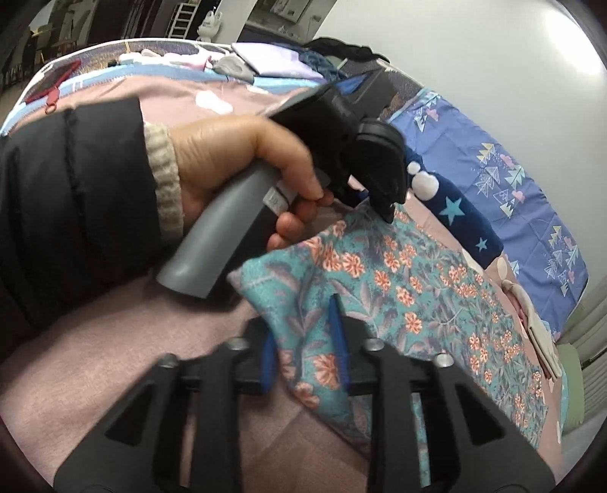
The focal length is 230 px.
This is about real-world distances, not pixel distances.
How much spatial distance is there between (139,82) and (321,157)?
0.329 meters

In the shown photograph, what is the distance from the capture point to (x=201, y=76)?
1.129ft

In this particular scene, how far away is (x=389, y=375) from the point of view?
0.201ft

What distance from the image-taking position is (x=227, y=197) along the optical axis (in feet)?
0.358

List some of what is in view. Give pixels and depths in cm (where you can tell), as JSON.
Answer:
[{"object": "black quilted sleeve", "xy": [76, 197]}, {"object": "cream ribbed cuff", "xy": [163, 178], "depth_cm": 8.7}, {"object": "grey handle", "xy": [224, 243], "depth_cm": 10.7}]

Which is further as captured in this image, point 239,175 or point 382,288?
point 382,288

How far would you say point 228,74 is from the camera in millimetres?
412

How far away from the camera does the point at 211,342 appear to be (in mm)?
97

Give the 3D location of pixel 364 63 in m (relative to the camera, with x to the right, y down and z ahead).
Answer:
(0.348, -1.012, 1.018)

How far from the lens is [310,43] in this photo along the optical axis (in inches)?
44.99

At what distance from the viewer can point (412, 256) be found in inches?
8.23

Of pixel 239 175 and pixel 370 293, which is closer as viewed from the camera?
pixel 239 175

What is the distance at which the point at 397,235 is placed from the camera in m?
0.217

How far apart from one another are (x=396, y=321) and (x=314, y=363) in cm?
7.6

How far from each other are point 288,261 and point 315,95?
0.279 ft

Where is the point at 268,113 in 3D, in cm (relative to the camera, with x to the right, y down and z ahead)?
(-2.0, -7.3, 11.9)

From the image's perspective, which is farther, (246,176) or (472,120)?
(472,120)

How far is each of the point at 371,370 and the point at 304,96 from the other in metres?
0.126
